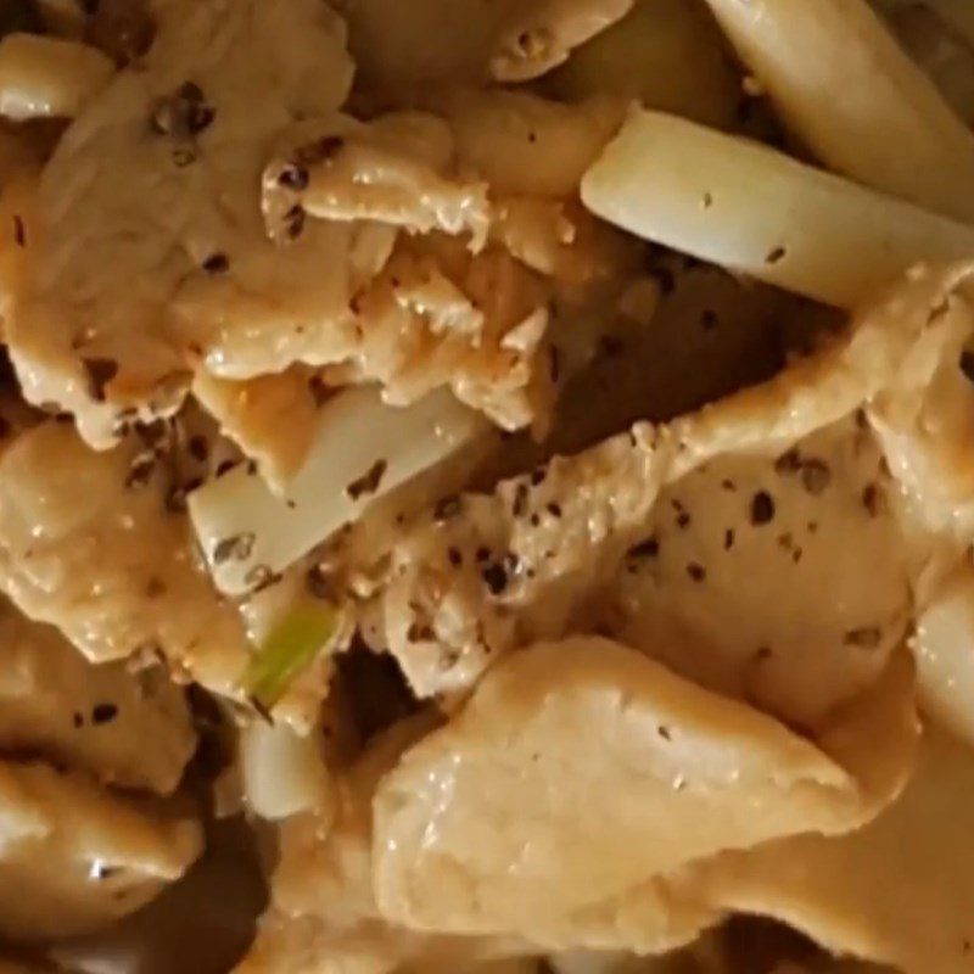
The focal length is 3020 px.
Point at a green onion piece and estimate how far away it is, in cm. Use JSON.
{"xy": [290, 651], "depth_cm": 24.1}
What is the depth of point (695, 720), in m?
0.231
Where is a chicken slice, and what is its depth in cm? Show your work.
Position in the image: (614, 511)
Opposite edges: (385, 638), (950, 346)
Size in pixels = √((950 - 385)² + (638 - 346)²) = 636 px
Real size ≈ 5.0 cm
Distance = focal length × real size / size in pixels = 3020 × 5.0 / 636 = 23.7 cm
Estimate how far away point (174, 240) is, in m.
0.221
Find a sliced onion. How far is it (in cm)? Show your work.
Position in the image: (325, 482)
Opposite edges: (206, 555), (457, 402)
Size in pixels = √((457 - 206)² + (555 - 402)²) = 294 px
Real size ≈ 2.3 cm
Distance = focal length × real size / size in pixels = 3020 × 2.3 / 294 = 23.6 cm
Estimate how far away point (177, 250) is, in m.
0.221
